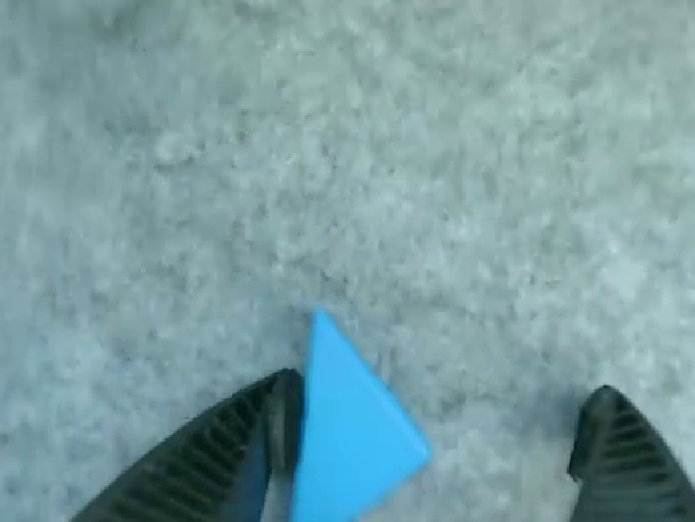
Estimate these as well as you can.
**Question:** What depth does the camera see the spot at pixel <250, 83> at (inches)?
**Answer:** The camera is 4.9 in from the spot at pixel <250, 83>.

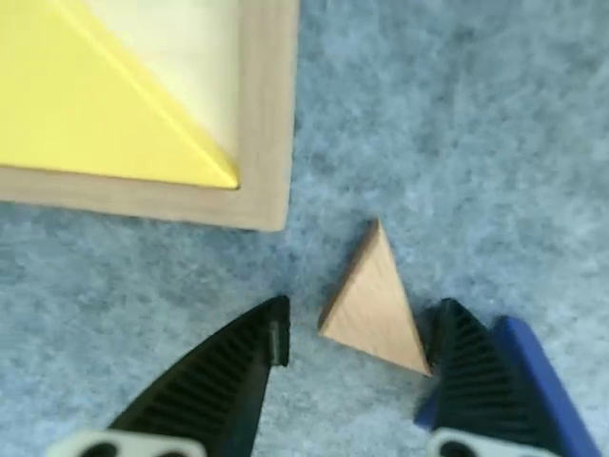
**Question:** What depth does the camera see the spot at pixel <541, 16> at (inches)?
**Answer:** The camera is 3.2 in from the spot at pixel <541, 16>.

